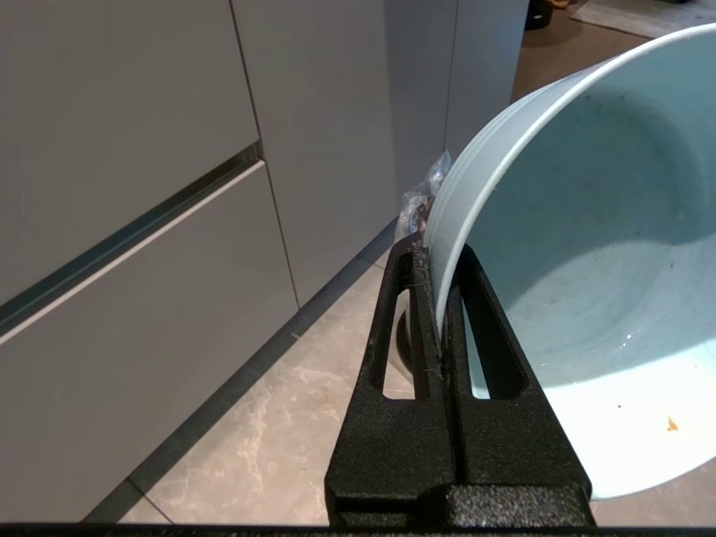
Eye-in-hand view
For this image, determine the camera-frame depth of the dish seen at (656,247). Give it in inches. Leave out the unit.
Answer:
8
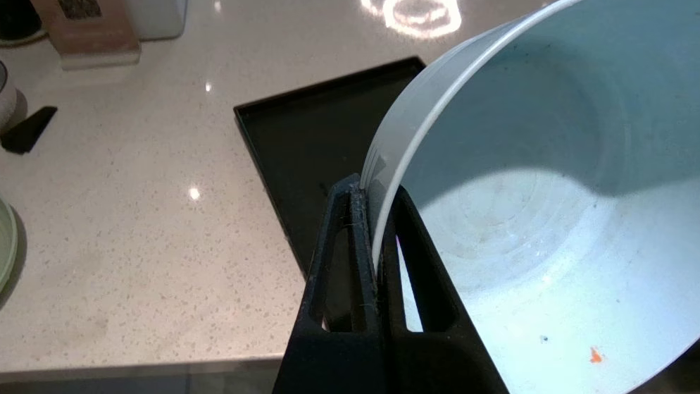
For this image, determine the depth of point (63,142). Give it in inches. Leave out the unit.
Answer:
20
